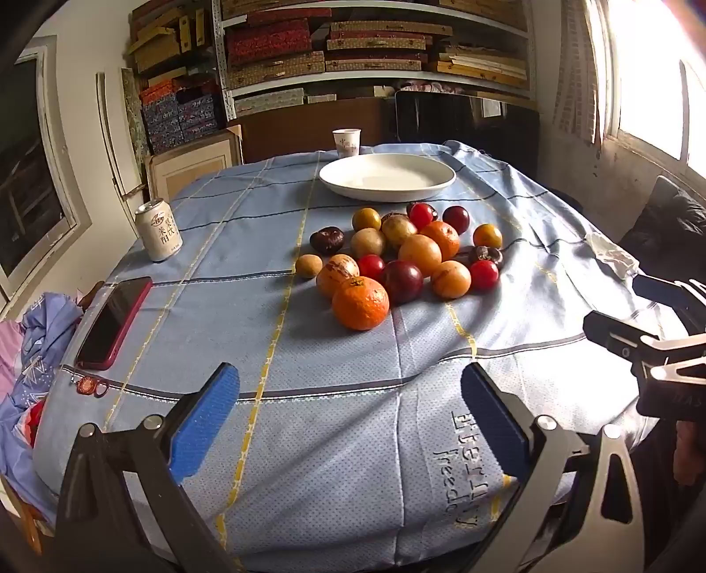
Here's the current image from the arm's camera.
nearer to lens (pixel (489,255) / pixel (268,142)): pixel (489,255)
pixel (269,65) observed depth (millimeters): 1020
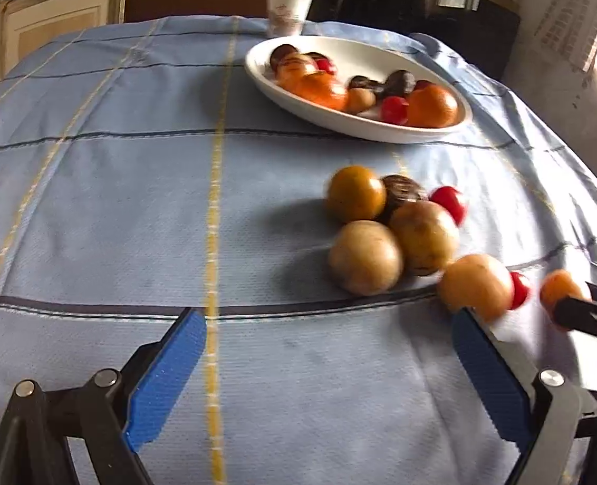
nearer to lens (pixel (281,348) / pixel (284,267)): pixel (281,348)
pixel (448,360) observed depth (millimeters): 157
